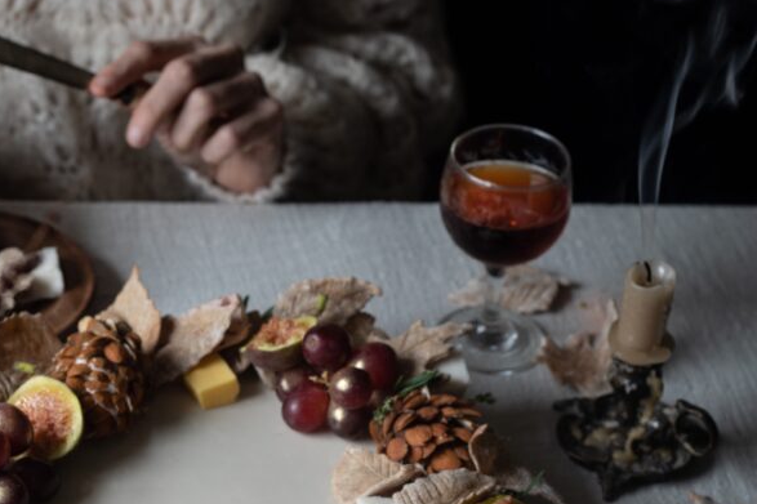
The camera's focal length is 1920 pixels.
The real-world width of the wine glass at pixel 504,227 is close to 2.7 inches.
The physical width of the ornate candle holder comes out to 3.3 inches.
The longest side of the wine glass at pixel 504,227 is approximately 5.7 inches.
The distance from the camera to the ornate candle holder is 41.5 inches.
